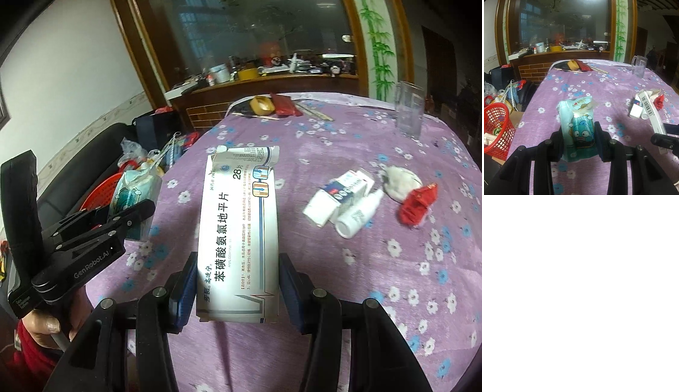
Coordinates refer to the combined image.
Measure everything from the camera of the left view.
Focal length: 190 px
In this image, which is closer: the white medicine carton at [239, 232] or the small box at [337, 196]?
white medicine carton
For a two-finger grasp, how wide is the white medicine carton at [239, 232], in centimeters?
5.0
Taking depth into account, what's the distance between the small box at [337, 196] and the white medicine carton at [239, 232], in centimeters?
15.9
